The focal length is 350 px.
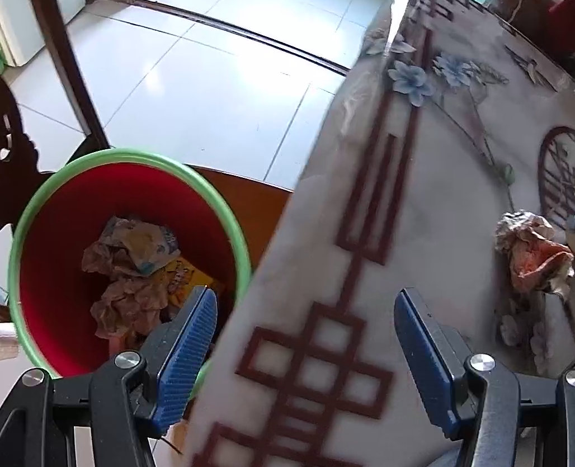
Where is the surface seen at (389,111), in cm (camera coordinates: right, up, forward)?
(9.7, 11.5, 30.4)

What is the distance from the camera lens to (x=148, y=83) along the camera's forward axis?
1.133 meters

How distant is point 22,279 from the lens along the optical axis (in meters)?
0.265

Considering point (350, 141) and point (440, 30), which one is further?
point (440, 30)

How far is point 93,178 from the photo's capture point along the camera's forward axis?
0.315 meters

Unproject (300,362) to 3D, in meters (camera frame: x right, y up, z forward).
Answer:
(0.008, -0.083, 0.212)

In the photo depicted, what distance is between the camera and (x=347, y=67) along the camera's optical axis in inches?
54.33

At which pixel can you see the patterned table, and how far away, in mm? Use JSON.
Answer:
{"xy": [440, 189], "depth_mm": 286}

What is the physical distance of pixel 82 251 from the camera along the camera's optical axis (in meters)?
0.390

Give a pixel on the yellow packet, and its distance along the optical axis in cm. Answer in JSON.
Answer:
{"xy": [183, 278], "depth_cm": 41.6}

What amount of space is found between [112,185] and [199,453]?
0.279 m

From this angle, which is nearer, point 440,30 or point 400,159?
point 400,159

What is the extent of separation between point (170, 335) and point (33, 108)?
54.48 inches

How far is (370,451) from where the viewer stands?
19.8 centimetres

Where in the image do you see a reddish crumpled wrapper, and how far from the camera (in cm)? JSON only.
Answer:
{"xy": [532, 253], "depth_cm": 24.8}

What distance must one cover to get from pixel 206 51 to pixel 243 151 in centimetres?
52.1

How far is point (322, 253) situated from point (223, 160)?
3.018ft

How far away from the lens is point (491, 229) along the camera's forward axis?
286mm

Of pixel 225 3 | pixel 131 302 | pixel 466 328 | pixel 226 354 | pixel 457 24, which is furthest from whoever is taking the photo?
pixel 225 3

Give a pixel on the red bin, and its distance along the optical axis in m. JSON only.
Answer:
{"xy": [60, 250], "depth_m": 0.338}

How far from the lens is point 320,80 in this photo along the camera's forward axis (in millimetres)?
1312
